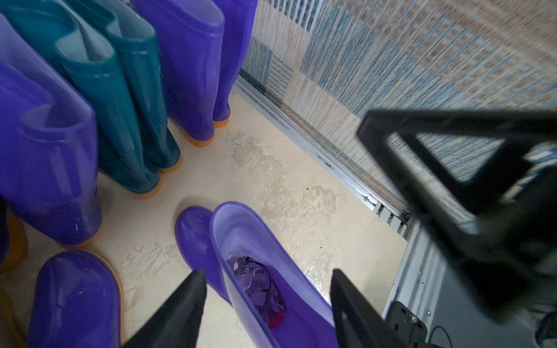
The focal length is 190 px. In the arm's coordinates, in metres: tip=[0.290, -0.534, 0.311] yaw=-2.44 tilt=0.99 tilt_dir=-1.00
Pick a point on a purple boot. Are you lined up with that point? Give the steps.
Purple boot: at (78, 313)
Where the gripper would land if lowered vertically: (238, 283)
Error right in the picture ≈ -0.205 m
Error up in the picture ≈ -0.032 m
Picture right, in the arm's axes = (cos(yaw), sin(yaw)) = (cos(-2.44), sin(-2.44)) = (-0.764, -0.645)
Picture up, in the arm's axes = (-sin(yaw), cos(yaw)) = (0.645, -0.764)
Move = error right × picture right + error up × picture up = -0.205 × (-0.764, -0.645) + (-0.032) × (0.645, -0.764) = (0.136, 0.157) m
Target = tip + move = (0.290, -0.534) + (0.136, 0.157) = (0.426, -0.377) m
Distance to move = √(0.136² + 0.157²) = 0.208 m
Lined up (within 0.02 m)? 0.208 ≥ 0.02, so no
